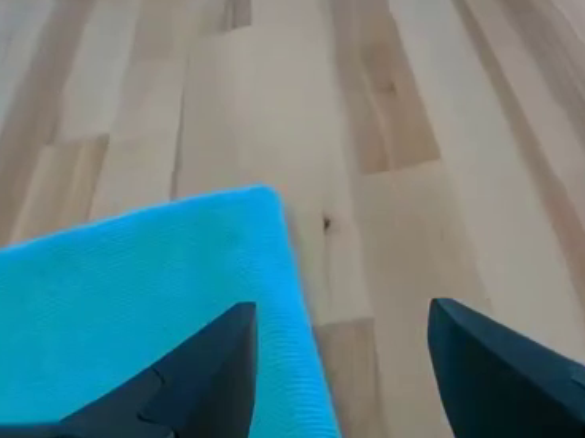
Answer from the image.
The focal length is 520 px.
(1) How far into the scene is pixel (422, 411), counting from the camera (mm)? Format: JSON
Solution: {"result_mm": 171}
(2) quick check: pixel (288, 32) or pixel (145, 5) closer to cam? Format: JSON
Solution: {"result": "pixel (288, 32)"}
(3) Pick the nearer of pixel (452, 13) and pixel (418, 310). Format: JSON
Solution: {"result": "pixel (418, 310)"}
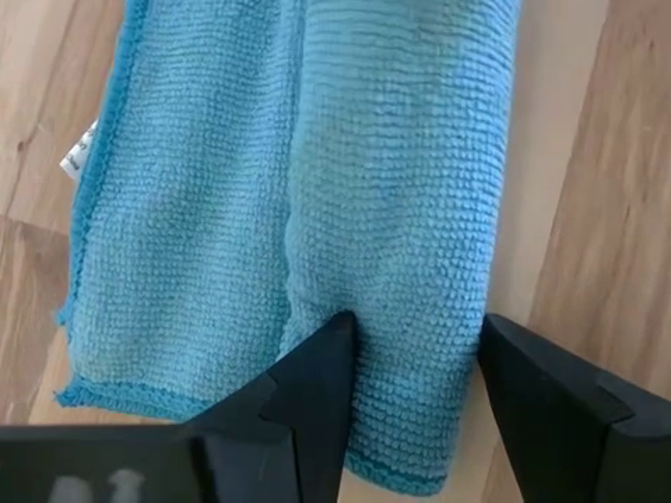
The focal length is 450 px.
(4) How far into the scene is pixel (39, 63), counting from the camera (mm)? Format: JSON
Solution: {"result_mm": 142}
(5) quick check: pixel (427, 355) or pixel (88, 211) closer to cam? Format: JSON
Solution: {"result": "pixel (427, 355)"}
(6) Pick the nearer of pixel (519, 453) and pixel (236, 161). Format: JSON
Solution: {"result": "pixel (519, 453)"}
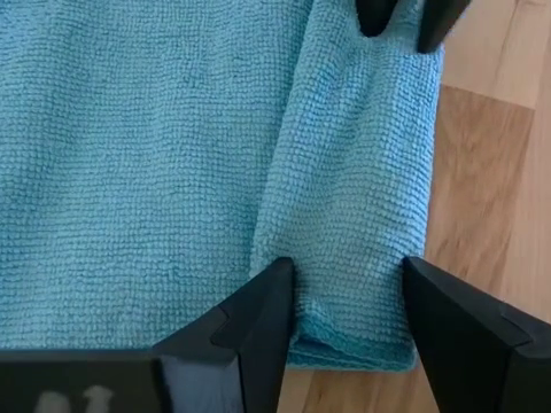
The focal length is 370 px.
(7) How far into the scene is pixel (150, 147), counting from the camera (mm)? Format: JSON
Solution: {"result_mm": 123}
